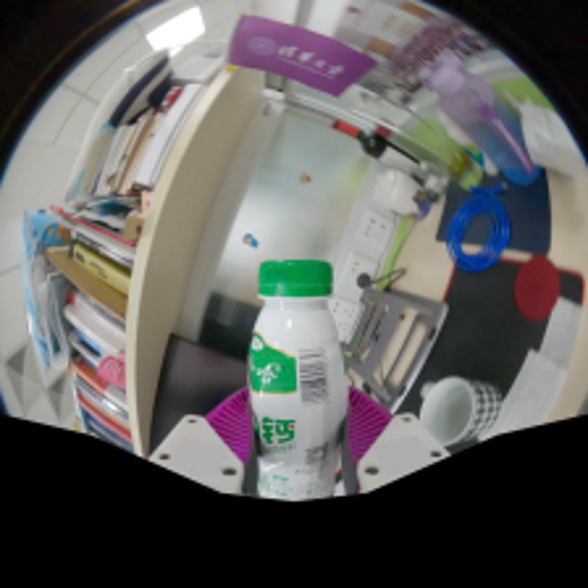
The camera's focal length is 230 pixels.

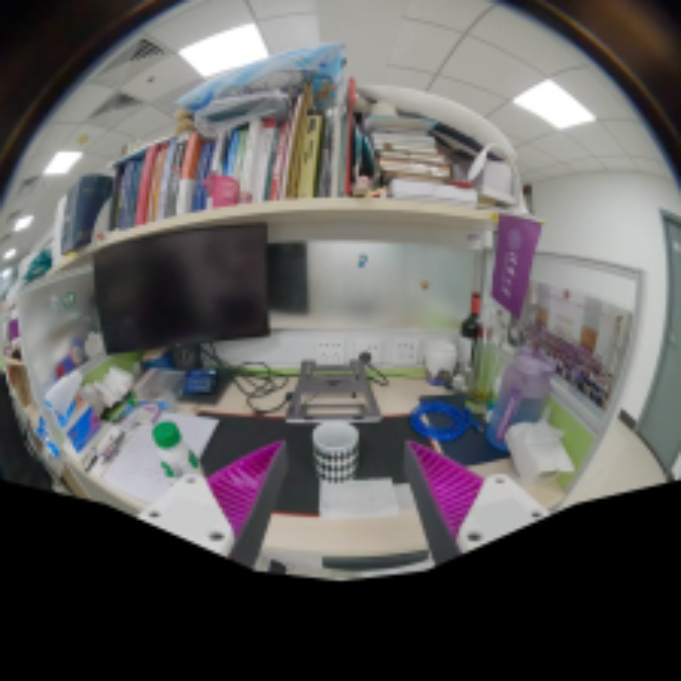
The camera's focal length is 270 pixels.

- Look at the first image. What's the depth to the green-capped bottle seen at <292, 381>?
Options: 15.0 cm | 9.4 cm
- 9.4 cm
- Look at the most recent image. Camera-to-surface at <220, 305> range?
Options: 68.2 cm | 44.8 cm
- 68.2 cm
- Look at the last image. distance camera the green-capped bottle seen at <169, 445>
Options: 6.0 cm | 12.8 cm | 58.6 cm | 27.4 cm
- 27.4 cm
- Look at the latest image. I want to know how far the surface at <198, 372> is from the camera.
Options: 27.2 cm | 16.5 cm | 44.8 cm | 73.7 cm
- 73.7 cm
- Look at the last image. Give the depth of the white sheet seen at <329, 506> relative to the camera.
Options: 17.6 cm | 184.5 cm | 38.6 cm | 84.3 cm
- 38.6 cm
